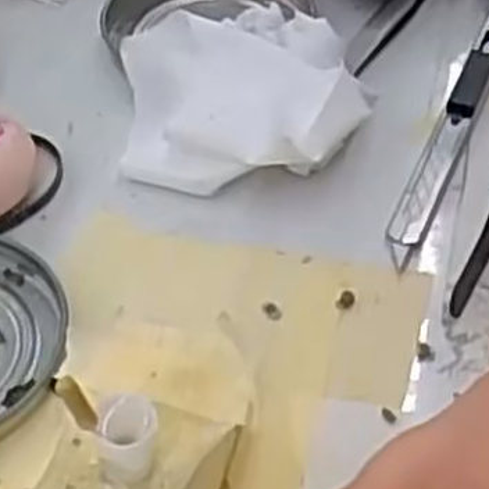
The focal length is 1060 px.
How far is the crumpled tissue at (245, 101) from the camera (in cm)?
36.0
